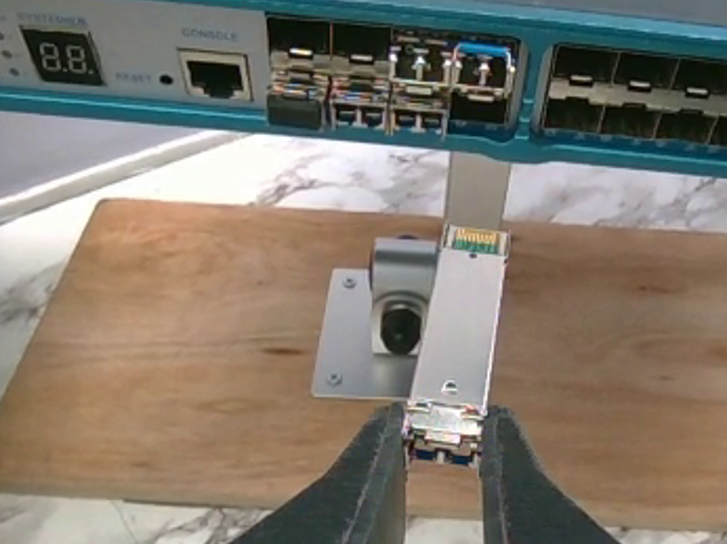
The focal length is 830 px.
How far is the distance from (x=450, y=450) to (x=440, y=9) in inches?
3.89

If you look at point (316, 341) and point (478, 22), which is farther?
point (316, 341)

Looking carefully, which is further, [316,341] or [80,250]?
[80,250]

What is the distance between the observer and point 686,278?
51.9 cm

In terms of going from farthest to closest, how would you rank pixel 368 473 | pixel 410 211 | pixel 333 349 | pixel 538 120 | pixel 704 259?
pixel 410 211 > pixel 704 259 > pixel 333 349 > pixel 538 120 > pixel 368 473

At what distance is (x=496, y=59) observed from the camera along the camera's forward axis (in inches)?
7.40

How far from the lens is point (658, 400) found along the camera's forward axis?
0.454 meters

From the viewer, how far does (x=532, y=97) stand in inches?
7.72

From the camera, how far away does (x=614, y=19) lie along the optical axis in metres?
0.181

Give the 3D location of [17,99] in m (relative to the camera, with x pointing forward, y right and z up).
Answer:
(0.219, -0.084, 0.042)

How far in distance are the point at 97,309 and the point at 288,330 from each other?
0.118 m

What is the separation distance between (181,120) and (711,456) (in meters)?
0.343

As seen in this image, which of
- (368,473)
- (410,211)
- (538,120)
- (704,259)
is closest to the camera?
(368,473)

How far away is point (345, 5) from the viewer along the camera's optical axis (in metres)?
0.185

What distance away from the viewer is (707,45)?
0.585 feet

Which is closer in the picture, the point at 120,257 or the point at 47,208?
the point at 120,257

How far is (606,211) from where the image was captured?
0.584 m

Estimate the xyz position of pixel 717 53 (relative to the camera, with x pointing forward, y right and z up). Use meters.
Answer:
(0.179, 0.080, 0.050)

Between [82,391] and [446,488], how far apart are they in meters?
0.212

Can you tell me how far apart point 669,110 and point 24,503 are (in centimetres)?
39.3

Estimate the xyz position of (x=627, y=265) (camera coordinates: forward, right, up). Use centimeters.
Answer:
(52.9, 17.5, 0.4)

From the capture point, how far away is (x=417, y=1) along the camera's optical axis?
0.183 meters
